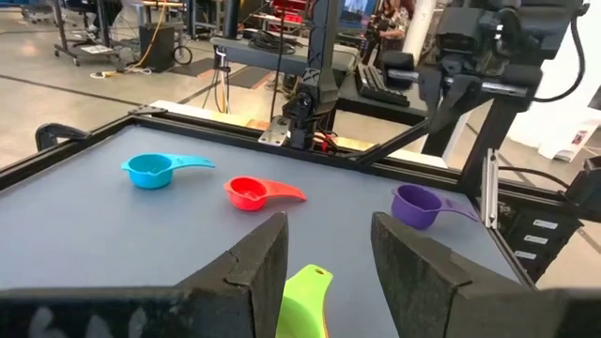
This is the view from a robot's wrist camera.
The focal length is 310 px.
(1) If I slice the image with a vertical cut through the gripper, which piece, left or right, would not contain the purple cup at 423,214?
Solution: left
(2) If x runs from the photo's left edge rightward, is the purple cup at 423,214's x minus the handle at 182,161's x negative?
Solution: no
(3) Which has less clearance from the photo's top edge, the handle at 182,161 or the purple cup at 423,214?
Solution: the handle
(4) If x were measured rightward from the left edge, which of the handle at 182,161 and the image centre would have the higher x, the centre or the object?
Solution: the centre
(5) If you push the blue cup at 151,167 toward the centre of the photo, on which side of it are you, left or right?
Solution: left
